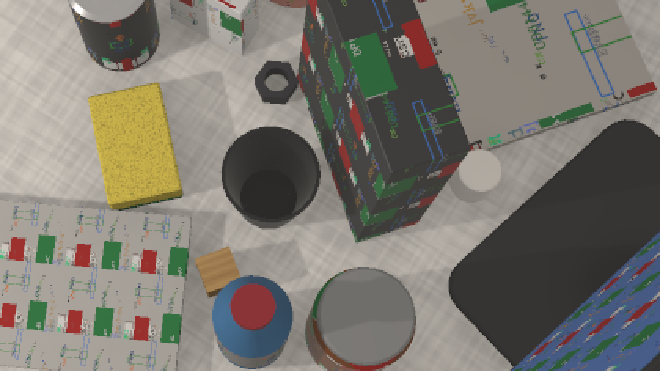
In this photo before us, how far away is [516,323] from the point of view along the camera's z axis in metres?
0.935

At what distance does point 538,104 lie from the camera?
976 mm

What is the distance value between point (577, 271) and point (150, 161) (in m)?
0.354

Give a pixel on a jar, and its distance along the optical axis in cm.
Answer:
[360, 323], 81.1 cm

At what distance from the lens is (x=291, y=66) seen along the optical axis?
0.982 meters

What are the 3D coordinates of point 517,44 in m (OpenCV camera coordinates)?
(0.156, -0.118, 0.987)

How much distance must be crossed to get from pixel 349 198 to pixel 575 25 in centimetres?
25.3

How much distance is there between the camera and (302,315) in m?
0.933

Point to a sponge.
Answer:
(135, 146)

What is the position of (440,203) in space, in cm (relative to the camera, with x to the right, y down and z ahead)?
(9.0, 1.5, 96.4)

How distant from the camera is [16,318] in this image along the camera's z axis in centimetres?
89.9

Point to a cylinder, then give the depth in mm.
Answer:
(476,176), 926 mm

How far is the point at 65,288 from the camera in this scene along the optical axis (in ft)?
2.978

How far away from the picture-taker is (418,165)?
728mm

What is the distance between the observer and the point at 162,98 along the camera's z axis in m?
0.938
